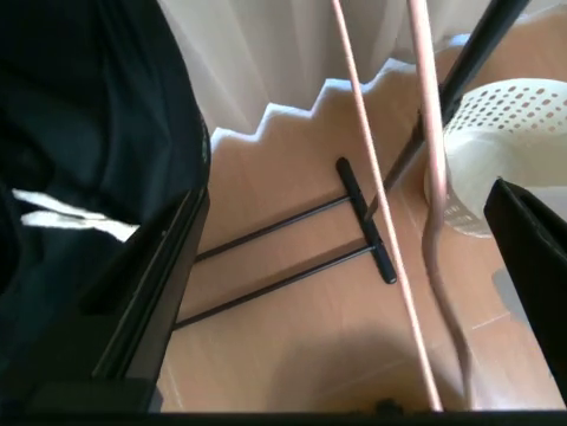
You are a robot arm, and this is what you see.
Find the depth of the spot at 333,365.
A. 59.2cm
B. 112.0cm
B
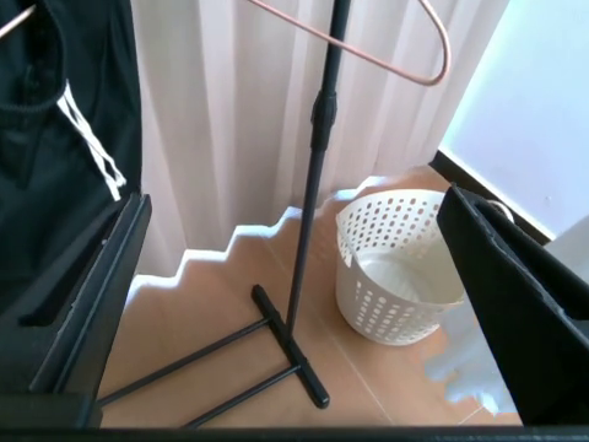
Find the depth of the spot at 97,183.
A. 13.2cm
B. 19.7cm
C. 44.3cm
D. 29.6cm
C
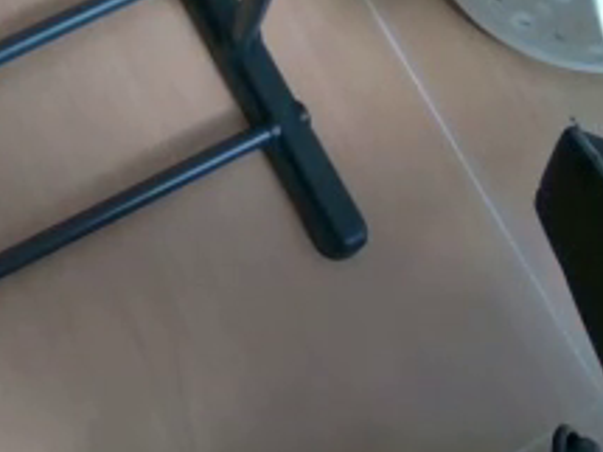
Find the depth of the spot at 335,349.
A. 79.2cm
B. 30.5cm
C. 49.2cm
A
